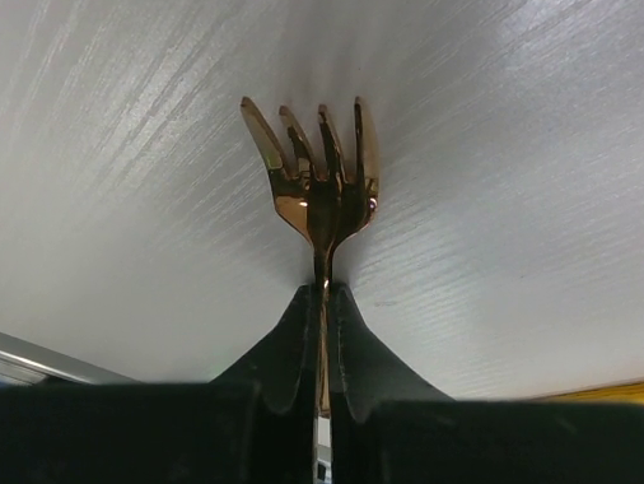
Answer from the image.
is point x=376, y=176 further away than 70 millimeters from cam Yes
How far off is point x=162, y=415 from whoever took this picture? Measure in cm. 3.3 centimeters
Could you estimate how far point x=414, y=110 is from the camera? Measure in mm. 91 millimeters
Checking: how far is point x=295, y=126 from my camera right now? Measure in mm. 96 millimeters
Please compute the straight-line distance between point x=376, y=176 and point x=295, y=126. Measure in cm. 2.0 centimeters
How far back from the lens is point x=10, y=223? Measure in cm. 14.4 centimeters
